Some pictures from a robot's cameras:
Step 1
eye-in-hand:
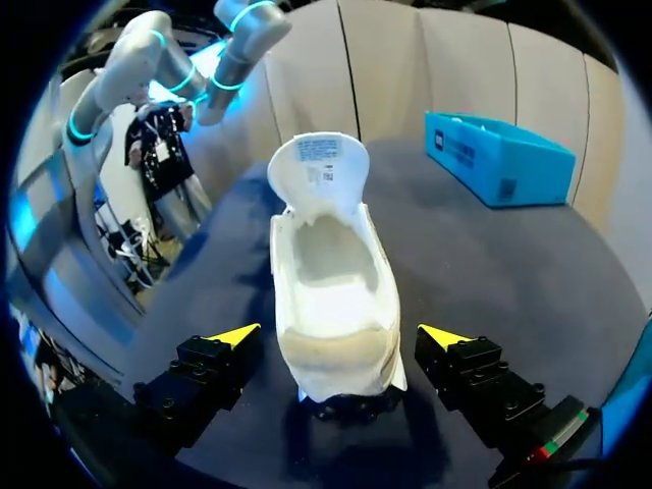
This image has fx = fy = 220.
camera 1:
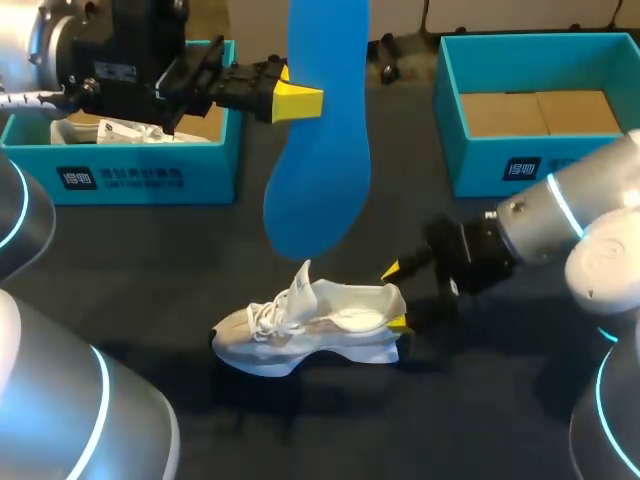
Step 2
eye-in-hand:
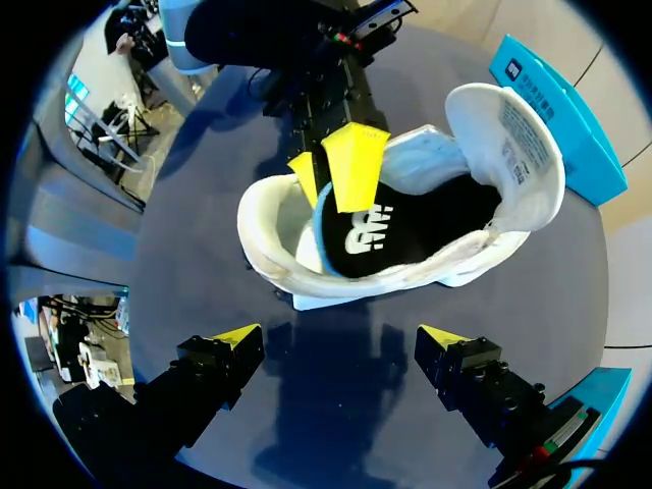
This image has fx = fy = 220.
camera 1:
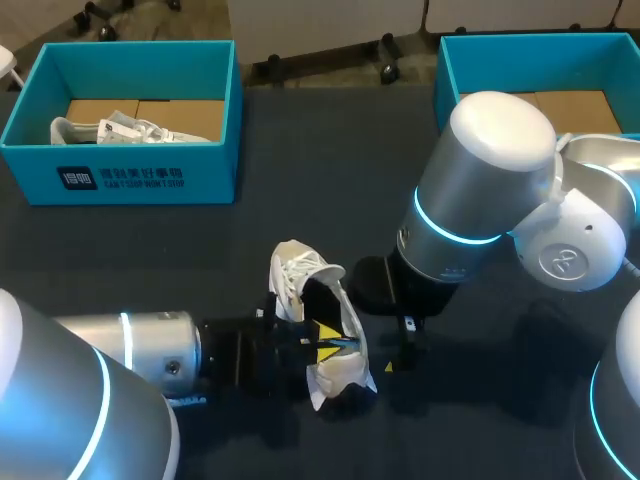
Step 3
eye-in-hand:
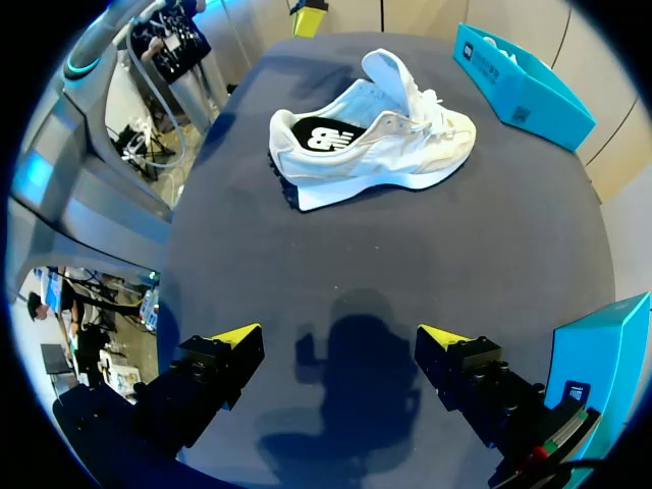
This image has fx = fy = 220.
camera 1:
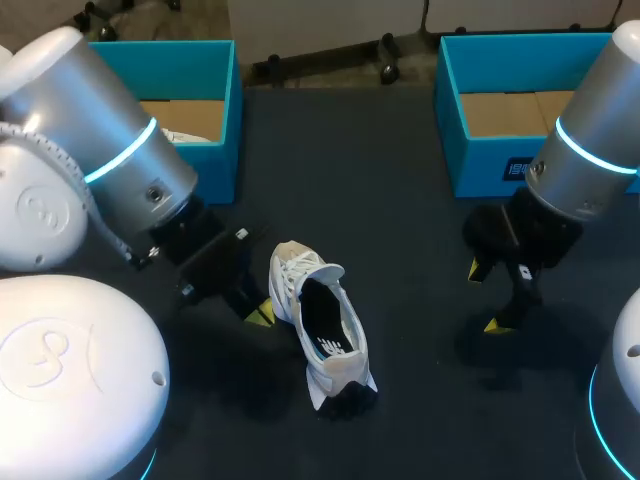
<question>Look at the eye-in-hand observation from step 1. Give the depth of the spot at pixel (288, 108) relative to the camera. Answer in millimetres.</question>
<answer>Approx. 1437 mm.</answer>
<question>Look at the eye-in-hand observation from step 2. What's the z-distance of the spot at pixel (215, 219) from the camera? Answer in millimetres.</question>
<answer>Approx. 211 mm.</answer>
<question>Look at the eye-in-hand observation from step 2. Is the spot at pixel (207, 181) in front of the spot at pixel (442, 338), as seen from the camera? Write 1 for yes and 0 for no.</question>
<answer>0</answer>
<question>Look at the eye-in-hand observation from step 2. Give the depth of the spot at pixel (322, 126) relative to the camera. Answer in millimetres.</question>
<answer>Approx. 92 mm.</answer>
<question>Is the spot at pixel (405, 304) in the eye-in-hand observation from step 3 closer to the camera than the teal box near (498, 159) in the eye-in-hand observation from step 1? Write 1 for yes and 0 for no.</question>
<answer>1</answer>
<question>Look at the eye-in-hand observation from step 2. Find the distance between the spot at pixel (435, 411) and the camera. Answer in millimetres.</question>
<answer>Approx. 166 mm.</answer>
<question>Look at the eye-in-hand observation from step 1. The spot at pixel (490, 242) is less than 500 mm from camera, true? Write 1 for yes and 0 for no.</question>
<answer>1</answer>
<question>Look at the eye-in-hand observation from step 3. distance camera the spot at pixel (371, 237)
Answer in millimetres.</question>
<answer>Approx. 255 mm.</answer>
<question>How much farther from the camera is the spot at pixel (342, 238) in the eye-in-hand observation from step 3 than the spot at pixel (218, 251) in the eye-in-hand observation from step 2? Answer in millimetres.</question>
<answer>55 mm.</answer>
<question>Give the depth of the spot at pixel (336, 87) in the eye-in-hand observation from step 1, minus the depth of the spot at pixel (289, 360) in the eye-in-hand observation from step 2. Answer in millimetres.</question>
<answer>1015 mm.</answer>
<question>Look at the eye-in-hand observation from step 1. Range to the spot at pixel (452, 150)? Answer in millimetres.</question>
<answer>Approx. 429 mm.</answer>
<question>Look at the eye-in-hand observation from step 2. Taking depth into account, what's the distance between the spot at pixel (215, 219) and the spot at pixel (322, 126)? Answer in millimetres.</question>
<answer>Approx. 180 mm.</answer>
